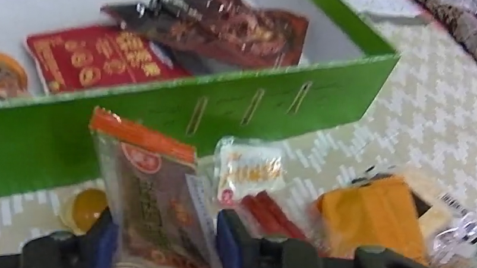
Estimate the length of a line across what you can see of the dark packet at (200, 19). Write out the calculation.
Real size ≈ 12.8 cm
Endpoints: (142, 3), (301, 47)
Apparent size = √((301 - 142)² + (47 - 3)²) = 165 px
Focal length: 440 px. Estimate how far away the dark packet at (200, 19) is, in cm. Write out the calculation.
Depth = focal length × real size / apparent size = 440 × 12.8 / 165 = 34.1 cm
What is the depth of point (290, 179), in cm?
27.6
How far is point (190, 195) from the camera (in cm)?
14.5
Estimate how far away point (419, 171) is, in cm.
30.2
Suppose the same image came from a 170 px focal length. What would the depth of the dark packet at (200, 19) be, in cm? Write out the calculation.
Depth = focal length × real size / apparent size = 170 × 12.8 / 165 = 13.2 cm
